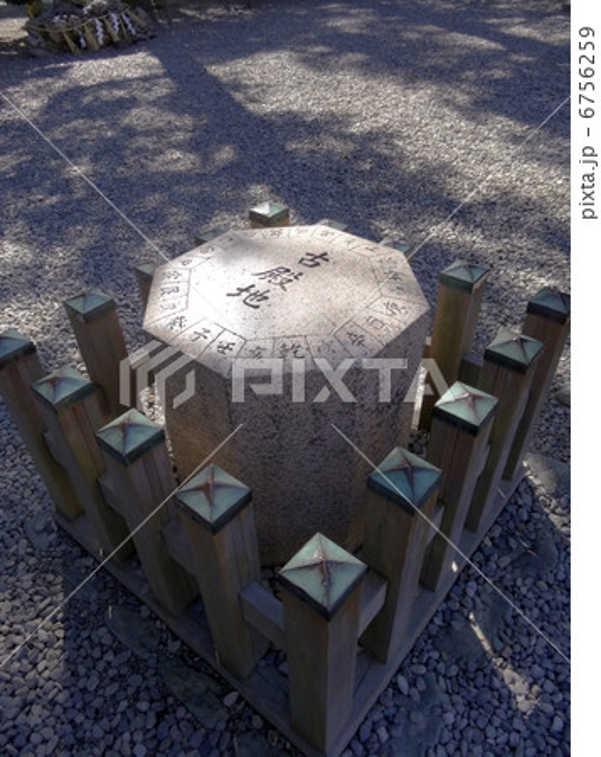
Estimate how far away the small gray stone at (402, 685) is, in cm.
207.8
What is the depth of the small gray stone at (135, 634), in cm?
226.4
